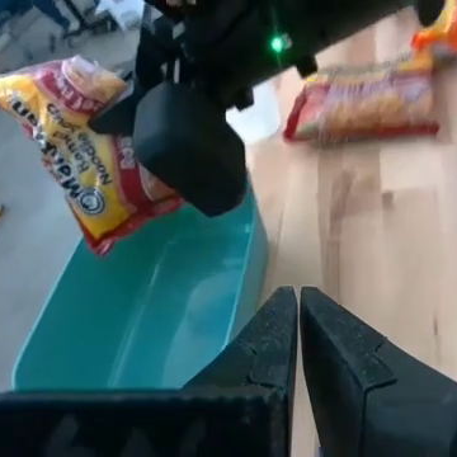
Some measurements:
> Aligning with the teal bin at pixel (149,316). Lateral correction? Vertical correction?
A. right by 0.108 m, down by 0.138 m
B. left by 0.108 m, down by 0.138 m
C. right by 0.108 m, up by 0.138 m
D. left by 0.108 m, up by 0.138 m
B
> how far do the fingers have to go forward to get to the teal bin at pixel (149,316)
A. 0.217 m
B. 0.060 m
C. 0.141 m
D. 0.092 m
A
